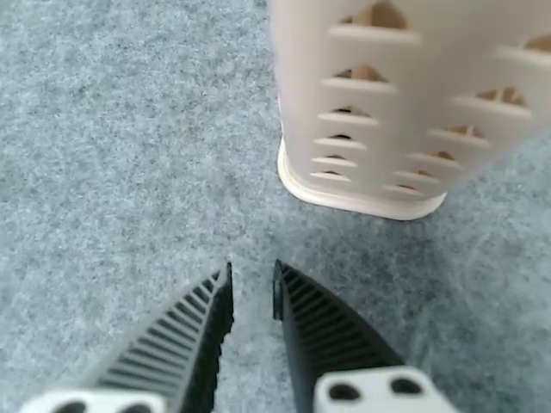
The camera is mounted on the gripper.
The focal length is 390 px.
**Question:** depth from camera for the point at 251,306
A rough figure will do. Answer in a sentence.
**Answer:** In this image, the depth of the point at 251,306 is roughly 146mm.

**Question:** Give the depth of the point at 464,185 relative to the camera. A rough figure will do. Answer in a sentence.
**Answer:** In this image, the depth of the point at 464,185 is roughly 152mm.

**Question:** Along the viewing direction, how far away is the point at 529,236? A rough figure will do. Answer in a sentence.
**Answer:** The point at 529,236 is at a depth of 147mm.

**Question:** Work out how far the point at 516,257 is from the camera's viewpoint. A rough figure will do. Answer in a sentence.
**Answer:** The point at 516,257 sits 146mm from the camera.

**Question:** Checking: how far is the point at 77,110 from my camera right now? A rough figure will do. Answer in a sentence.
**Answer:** The camera is separated from the point at 77,110 by 160mm.

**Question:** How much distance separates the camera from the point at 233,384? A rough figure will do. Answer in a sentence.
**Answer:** In camera coordinates, the point at 233,384 has a depth of 141mm.

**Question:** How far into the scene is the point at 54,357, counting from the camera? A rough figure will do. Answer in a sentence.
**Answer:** The distance from the camera to the point at 54,357 comes out to 144mm.

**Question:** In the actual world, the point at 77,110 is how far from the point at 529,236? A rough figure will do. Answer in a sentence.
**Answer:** As the crow flies, the point at 77,110 to the point at 529,236 is 183mm.

